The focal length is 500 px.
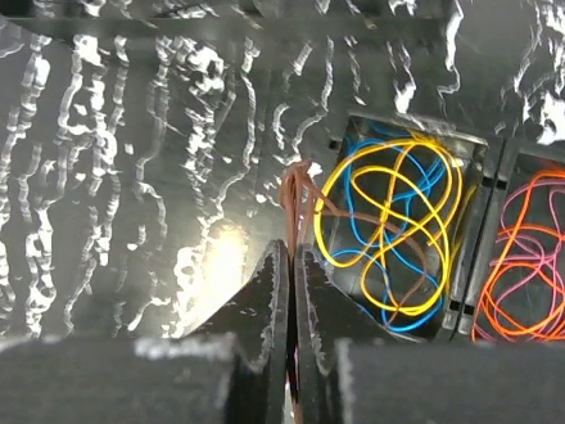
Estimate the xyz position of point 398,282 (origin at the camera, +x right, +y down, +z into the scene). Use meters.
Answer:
(0.099, 0.059, 0.427)

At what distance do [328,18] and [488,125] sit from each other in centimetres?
16.3

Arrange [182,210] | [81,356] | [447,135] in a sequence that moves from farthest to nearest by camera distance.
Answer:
[182,210], [447,135], [81,356]

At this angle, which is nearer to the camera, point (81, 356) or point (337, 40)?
point (81, 356)

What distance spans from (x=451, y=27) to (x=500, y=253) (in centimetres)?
19.9

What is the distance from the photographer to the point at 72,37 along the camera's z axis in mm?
515

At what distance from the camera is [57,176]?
0.514 metres

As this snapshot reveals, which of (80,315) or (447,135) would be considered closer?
(447,135)

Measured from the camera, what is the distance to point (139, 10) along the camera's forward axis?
498 millimetres

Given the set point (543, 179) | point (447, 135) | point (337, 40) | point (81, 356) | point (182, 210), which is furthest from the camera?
point (182, 210)

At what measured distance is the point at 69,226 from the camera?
509 millimetres

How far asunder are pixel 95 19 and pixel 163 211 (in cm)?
18.1

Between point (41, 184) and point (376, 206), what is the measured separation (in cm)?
33.9

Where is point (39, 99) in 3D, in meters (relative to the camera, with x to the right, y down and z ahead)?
(-0.252, -0.117, 0.522)

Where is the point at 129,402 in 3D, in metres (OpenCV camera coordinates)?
(-0.010, 0.013, 0.034)

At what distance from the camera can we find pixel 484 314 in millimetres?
410

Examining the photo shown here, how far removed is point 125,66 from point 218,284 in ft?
0.775

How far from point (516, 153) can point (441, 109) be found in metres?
0.104

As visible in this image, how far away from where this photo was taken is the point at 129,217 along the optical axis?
494 millimetres

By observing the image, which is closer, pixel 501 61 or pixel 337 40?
pixel 501 61

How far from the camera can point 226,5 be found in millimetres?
476

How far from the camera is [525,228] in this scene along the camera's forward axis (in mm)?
405

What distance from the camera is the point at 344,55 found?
44.9 cm
